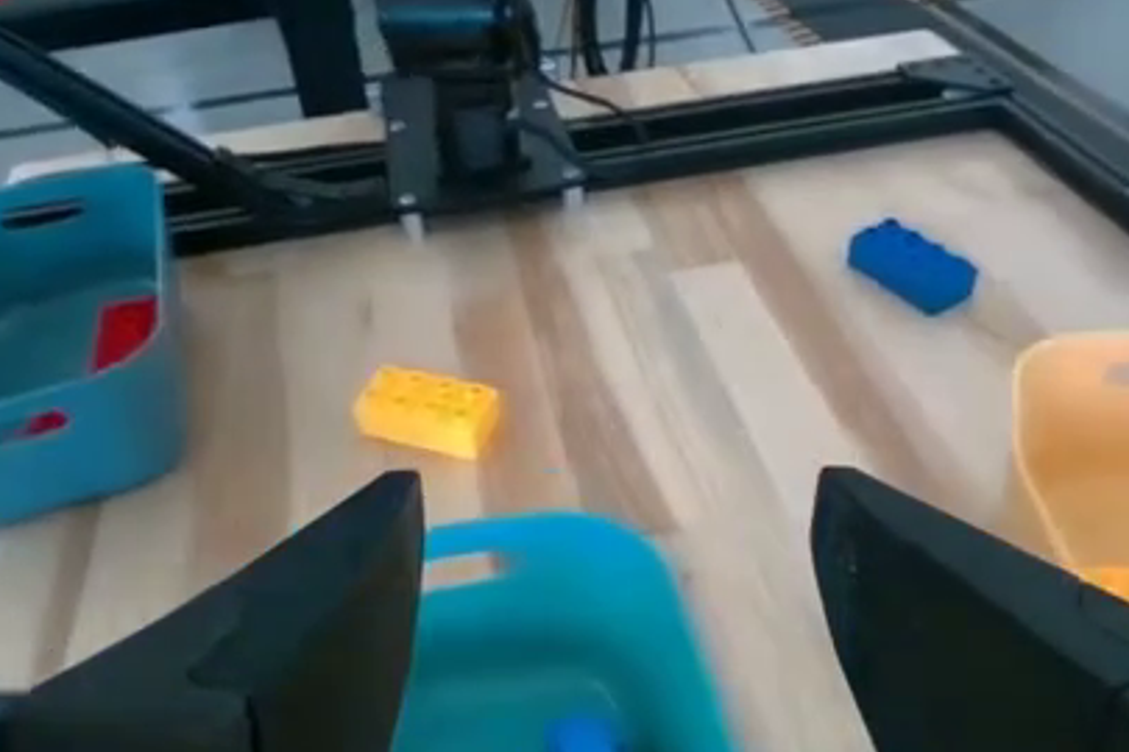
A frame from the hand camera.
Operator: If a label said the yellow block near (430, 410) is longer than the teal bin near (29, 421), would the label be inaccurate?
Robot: yes
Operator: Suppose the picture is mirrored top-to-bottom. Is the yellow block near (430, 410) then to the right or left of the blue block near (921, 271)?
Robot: left
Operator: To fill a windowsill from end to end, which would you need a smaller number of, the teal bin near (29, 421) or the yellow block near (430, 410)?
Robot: the teal bin
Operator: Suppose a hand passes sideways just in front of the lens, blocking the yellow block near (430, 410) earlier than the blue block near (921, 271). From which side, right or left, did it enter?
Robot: left
